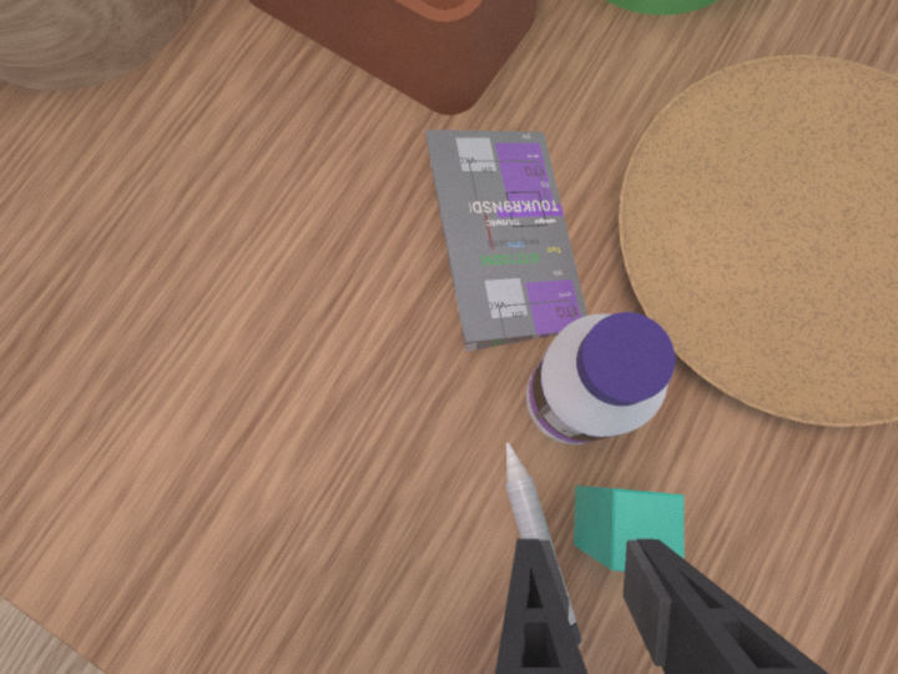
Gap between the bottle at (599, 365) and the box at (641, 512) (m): 0.019
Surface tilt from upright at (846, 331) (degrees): 90
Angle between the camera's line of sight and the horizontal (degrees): 77
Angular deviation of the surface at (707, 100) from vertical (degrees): 61
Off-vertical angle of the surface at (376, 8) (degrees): 0
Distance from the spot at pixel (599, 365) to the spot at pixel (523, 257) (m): 0.125
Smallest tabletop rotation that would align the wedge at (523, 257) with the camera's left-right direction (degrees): 80
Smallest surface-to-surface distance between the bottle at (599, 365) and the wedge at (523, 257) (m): 0.010
